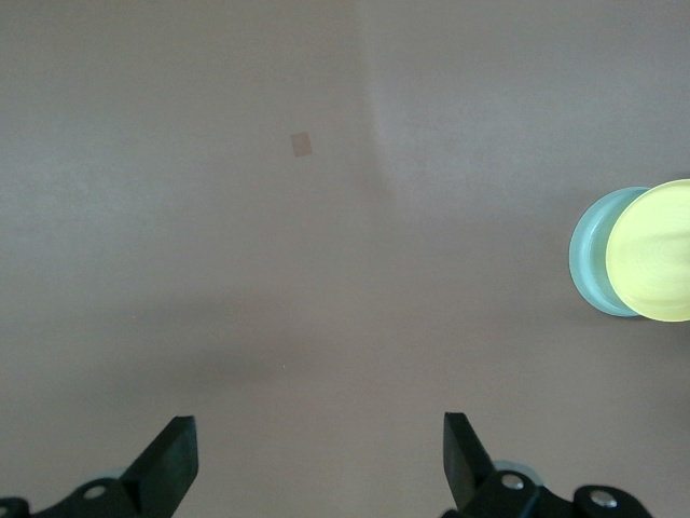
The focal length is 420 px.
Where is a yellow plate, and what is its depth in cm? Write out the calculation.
Pixel: (648, 248)
Opposite edges: (647, 191), (647, 316)
Span in the image = 316 - 191 = 125 px
True span ~ 13.9 cm
Depth = focal length * true span / span in the image = 420 * 13.9 / 125 = 46.7 cm
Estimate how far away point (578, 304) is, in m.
0.589
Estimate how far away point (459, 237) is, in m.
0.573
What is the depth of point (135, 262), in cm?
56.9
